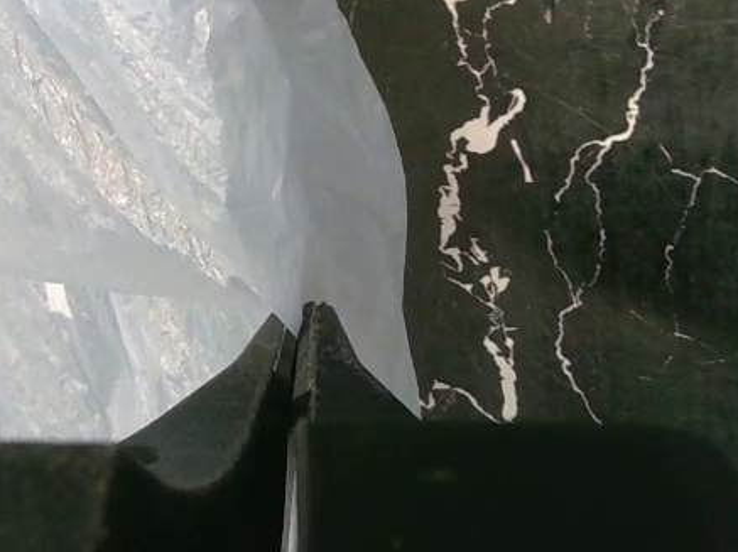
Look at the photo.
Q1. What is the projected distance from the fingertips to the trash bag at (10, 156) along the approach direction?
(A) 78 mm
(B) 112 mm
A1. (A)

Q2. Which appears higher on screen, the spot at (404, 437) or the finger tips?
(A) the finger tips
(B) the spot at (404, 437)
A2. (A)

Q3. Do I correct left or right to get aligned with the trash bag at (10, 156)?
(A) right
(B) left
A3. (B)

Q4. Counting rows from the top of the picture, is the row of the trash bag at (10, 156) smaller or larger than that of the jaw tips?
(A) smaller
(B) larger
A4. (A)

